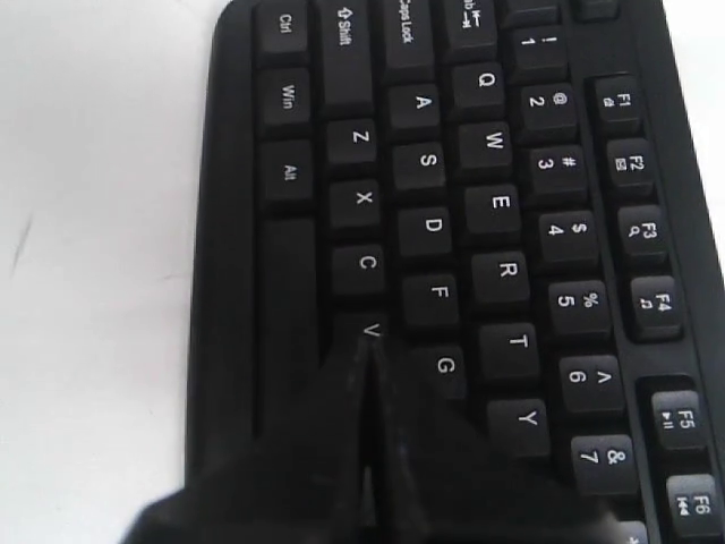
measured distance the surface at (x=578, y=77) to the keyboard at (x=499, y=204): 0.046 m.
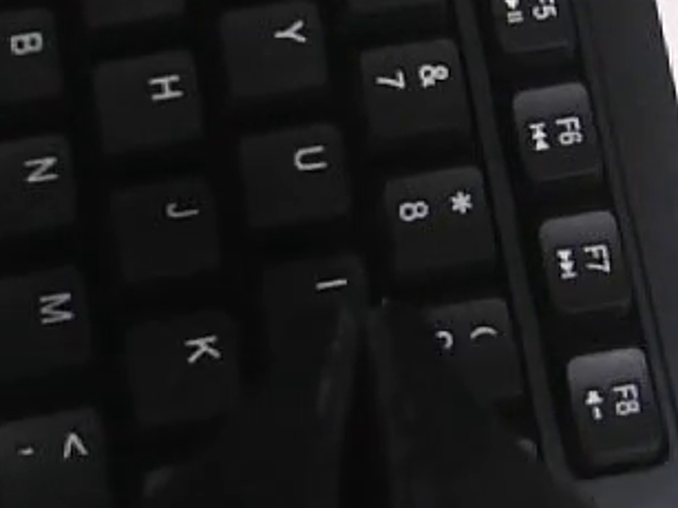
measured distance the surface at (x=619, y=7) to the surface at (x=339, y=416): 0.091 m.
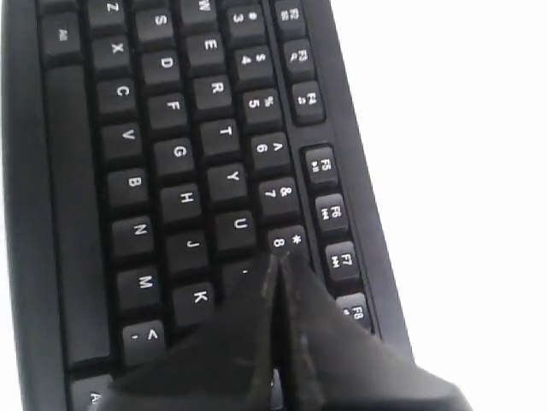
measured distance the keyboard at (x=171, y=154) to the surface at (x=344, y=199): 0.070 m.
